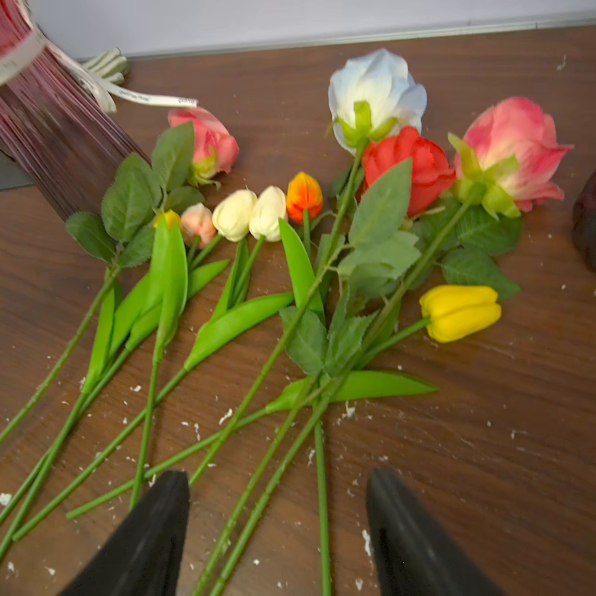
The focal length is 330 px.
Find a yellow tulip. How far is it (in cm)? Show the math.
Position in the image: (461, 309)
Endpoints: (429, 318), (496, 300)
Size in the image = √((496 − 429)² + (318 − 300)²) = 69 px
True size ≈ 4.3 cm
Depth = focal length × true size / size in the image = 330 × 4.3 / 69 = 20.6 cm
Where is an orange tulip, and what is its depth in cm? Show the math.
Position in the image: (305, 197)
Endpoints: (286, 197), (323, 197)
Size in the image = 323 − 286 = 37 px
True size ≈ 3.2 cm
Depth = focal length × true size / size in the image = 330 × 3.2 / 37 = 28.5 cm
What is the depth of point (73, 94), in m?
0.26
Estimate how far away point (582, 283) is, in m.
0.22
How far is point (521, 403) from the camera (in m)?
0.20
